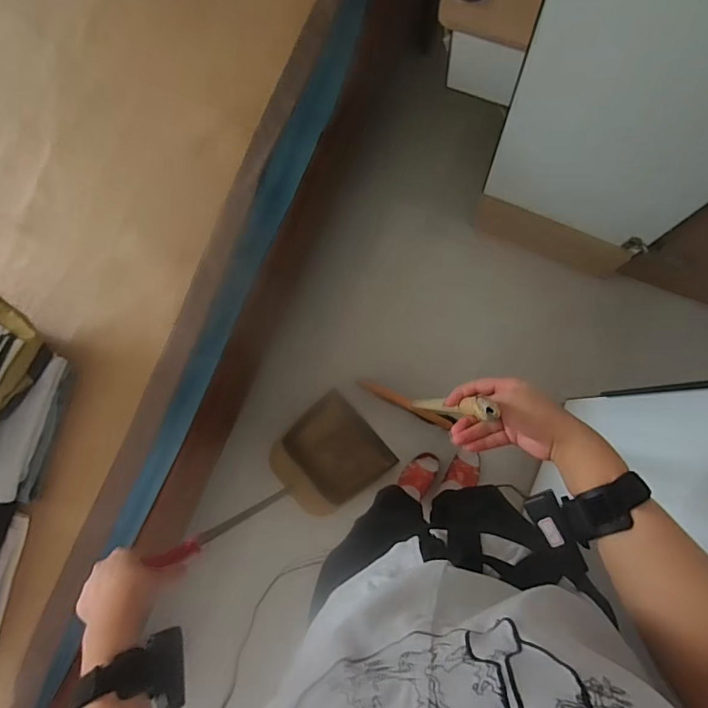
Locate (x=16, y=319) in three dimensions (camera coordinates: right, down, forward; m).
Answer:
(-0.588, -0.060, 0.832)

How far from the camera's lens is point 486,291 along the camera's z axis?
1.510m

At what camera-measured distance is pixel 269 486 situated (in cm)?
116.9

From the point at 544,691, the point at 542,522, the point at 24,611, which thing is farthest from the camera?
the point at 24,611

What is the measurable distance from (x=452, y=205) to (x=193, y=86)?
938 millimetres

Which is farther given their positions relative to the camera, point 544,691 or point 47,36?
point 47,36

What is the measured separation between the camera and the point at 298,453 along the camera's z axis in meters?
1.266

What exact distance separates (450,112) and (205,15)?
0.790 m

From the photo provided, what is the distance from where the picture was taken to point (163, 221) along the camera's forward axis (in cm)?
91.0

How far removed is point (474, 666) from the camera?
21.9 cm

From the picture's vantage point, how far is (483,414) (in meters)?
0.386

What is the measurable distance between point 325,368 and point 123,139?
37.17 inches

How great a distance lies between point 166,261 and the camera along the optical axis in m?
0.902

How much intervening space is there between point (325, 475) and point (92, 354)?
65.7cm

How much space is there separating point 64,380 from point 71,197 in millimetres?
377

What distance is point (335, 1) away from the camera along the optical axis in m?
0.936

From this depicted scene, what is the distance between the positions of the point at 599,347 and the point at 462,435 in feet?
3.296

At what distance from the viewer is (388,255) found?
67.16 inches

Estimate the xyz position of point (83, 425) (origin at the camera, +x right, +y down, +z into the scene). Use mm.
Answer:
(-500, 133, 874)

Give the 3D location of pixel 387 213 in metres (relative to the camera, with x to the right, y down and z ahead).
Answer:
(0.122, -0.504, 1.657)

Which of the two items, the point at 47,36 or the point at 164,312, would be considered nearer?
the point at 164,312

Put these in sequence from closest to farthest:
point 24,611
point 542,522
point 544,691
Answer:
1. point 544,691
2. point 542,522
3. point 24,611
